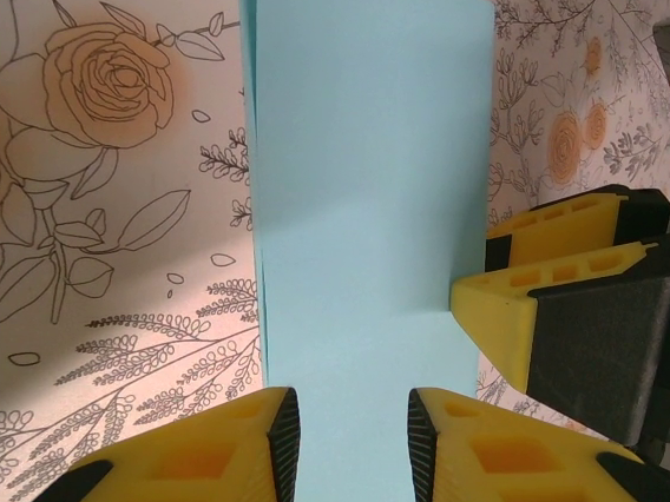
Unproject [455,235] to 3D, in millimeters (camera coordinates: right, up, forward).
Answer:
(45, 6, 170)

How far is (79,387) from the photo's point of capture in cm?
10.5

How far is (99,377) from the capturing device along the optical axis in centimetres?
10.8

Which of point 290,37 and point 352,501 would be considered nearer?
point 290,37

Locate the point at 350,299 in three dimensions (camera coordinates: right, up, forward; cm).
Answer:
(0.5, -1.6, 15.2)

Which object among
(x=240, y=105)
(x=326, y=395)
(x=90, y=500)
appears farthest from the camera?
(x=326, y=395)

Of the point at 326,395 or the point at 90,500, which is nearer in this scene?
the point at 90,500

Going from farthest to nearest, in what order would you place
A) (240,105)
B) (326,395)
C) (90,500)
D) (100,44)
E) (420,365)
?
(420,365) > (326,395) > (240,105) > (100,44) > (90,500)

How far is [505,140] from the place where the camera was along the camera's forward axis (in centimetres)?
20.1

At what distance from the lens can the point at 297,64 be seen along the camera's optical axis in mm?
126

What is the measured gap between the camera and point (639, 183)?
325mm

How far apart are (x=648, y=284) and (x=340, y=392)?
99mm

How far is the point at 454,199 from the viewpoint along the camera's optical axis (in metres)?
0.17

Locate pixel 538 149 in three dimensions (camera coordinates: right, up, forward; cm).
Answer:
(10.0, 5.0, 22.2)

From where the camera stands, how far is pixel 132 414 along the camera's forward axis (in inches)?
4.50

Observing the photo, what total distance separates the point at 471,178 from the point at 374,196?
4.3 centimetres

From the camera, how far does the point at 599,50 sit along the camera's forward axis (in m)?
0.25

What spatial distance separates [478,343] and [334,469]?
0.223ft

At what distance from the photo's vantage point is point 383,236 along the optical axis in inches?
6.05

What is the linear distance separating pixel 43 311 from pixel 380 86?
4.27 inches

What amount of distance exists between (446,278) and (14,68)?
141mm

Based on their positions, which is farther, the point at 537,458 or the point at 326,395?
the point at 326,395

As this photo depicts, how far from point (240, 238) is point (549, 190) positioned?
0.18 m
